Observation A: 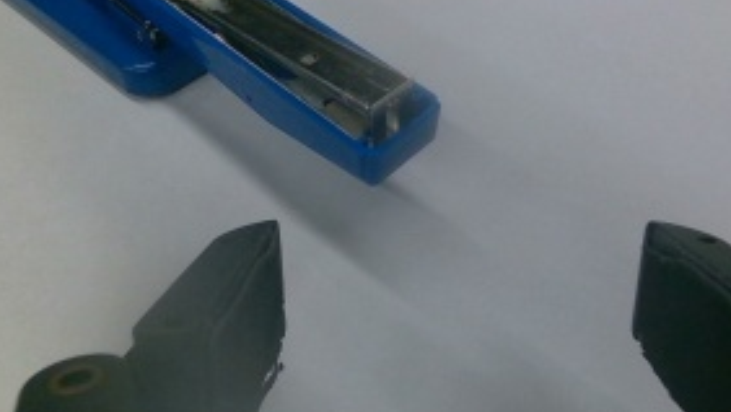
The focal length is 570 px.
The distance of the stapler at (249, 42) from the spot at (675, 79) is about 0.14 m.
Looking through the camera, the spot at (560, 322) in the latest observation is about 0.13 m away.
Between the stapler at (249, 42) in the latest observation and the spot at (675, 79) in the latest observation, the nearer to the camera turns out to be the stapler at (249, 42) in the latest observation.
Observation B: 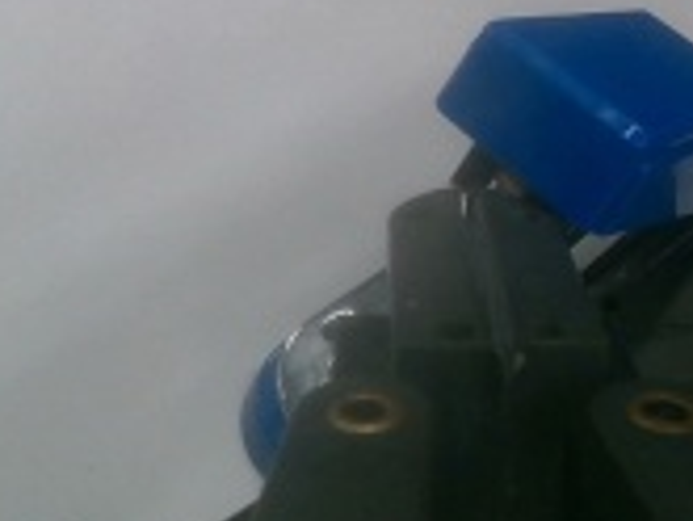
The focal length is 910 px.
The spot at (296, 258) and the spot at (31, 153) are 0.06 m apart.
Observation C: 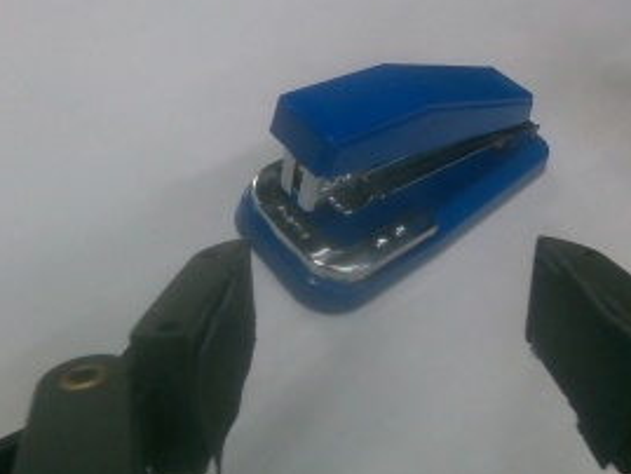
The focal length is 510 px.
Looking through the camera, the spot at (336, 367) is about 0.15 m away.
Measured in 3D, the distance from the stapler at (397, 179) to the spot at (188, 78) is 0.12 m.
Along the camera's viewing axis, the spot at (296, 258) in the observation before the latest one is 0.19 m out.
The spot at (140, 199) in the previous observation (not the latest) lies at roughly 0.19 m from the camera.
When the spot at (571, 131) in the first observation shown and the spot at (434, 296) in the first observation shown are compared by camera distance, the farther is the spot at (571, 131) in the first observation shown.
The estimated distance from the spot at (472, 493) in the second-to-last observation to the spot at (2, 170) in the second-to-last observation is 0.14 m.
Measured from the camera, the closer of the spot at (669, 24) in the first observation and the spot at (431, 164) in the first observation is the spot at (431, 164) in the first observation.
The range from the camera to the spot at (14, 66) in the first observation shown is 0.18 m.
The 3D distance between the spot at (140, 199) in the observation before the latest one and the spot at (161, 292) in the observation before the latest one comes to 0.02 m.
